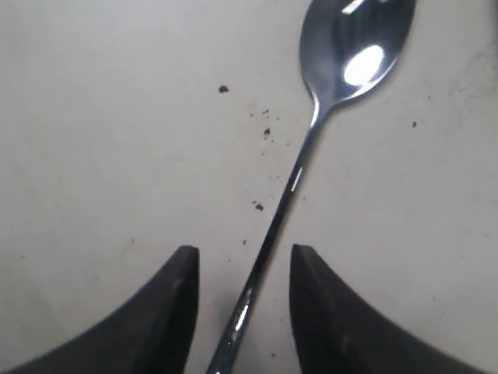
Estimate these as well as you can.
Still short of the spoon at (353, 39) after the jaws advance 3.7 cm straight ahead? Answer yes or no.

Yes

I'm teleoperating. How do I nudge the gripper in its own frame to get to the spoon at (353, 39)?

Move 1.7 in right, 2.7 in up and 2.2 in forward.

